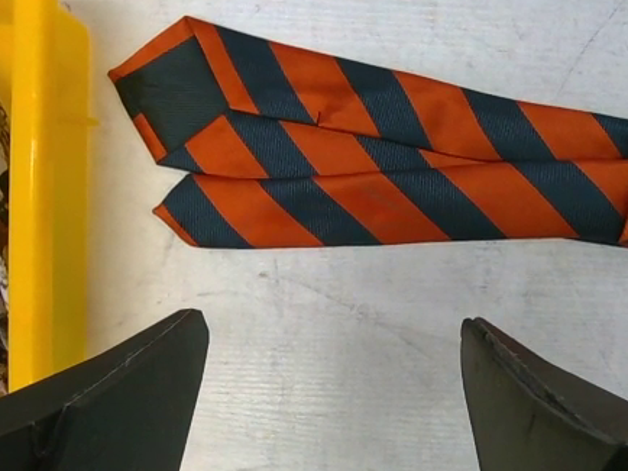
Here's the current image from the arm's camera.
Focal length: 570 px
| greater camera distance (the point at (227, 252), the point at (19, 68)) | point at (227, 252) |
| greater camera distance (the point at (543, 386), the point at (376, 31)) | point at (376, 31) |
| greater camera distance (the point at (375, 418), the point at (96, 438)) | point at (375, 418) |
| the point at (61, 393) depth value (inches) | 3.6 |
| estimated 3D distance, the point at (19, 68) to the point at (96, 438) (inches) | 6.9 |
